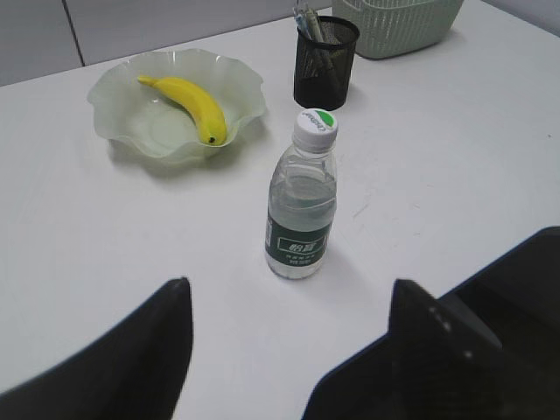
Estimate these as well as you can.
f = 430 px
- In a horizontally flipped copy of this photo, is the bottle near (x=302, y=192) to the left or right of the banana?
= left
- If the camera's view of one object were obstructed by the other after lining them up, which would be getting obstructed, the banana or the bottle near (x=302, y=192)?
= the banana
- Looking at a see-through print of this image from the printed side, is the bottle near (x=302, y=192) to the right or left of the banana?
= right
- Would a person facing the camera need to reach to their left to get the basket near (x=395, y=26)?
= yes
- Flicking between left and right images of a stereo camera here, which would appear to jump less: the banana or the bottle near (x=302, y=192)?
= the banana
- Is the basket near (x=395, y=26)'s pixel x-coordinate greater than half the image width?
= yes
